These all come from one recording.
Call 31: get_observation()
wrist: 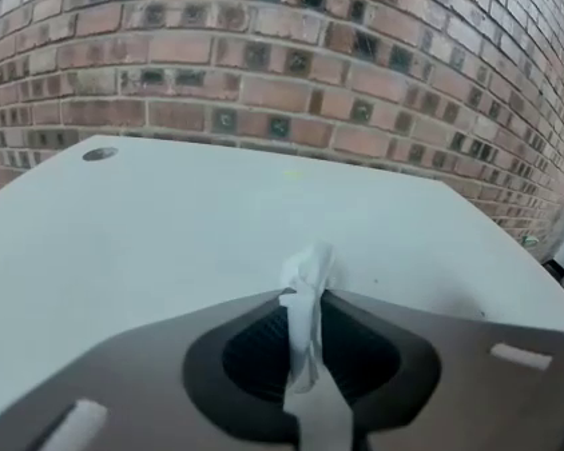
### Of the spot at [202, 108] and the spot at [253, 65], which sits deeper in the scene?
the spot at [202, 108]

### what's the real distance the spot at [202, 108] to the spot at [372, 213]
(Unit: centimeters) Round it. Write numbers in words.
thirty-three centimetres

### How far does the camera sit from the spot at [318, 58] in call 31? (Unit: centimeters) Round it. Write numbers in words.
twenty-six centimetres

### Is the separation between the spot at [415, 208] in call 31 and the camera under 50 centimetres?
yes

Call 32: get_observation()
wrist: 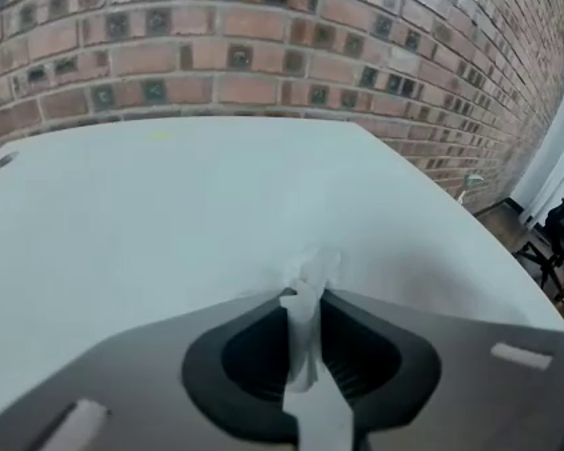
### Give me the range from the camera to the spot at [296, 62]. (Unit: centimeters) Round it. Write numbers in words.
thirty centimetres

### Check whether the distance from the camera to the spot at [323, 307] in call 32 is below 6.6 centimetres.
no

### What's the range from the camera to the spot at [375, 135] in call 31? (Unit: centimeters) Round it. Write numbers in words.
thirty-six centimetres

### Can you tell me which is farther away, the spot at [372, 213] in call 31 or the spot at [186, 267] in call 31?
the spot at [372, 213] in call 31

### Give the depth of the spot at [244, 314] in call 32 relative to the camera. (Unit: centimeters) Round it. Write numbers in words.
nine centimetres

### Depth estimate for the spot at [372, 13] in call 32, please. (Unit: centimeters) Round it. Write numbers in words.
twenty-four centimetres

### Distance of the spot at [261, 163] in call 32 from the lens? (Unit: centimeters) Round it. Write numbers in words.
twenty-five centimetres

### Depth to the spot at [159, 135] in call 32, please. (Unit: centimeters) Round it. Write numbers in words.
twenty-seven centimetres

